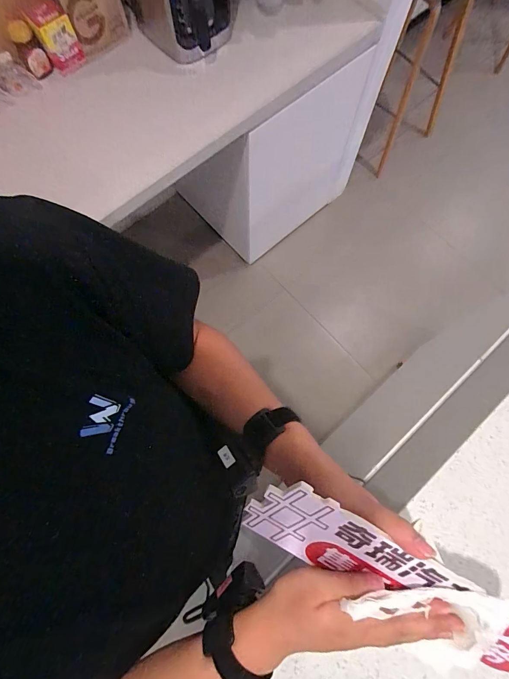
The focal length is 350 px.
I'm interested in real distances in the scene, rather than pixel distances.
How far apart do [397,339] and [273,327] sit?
1.965 ft

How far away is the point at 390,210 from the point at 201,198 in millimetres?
1182

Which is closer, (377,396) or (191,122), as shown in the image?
(191,122)

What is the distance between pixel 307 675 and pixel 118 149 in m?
1.251

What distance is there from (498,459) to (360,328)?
131.4cm

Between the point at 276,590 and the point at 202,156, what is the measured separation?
96.0 cm

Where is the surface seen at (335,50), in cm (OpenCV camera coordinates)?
(24.8, -88.6, 108.6)

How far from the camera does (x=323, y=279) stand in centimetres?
187.7

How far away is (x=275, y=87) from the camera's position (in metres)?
1.118

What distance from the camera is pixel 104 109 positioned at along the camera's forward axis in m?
1.021

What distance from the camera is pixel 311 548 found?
0.306m

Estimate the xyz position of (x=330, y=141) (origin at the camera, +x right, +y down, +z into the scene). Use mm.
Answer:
(309, -804, 1432)

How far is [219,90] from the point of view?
41.80 inches

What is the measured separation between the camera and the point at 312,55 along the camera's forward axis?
1.105 m

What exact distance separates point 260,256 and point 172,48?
962 mm

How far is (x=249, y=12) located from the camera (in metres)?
0.993

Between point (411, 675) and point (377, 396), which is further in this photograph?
point (377, 396)

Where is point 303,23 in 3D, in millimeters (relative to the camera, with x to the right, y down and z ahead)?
(149, -956, 1072)

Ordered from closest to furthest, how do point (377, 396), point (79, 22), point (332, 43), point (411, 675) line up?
point (411, 675) → point (79, 22) → point (332, 43) → point (377, 396)

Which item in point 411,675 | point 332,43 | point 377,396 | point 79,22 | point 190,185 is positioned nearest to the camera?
point 411,675

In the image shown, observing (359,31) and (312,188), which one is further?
(312,188)

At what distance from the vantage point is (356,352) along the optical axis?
5.557 feet

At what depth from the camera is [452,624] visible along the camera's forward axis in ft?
0.934
